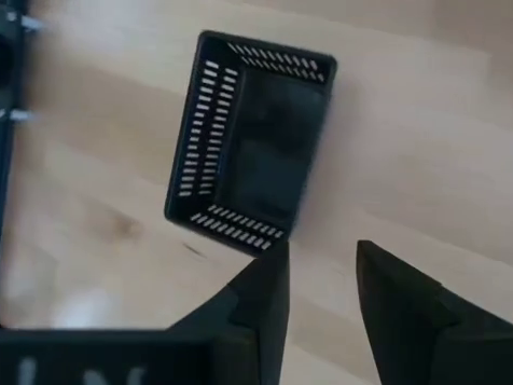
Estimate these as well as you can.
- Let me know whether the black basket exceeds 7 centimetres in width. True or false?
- true
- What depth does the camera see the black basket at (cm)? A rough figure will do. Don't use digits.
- thirty-two centimetres
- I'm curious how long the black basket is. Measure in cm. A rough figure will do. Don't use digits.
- sixteen centimetres
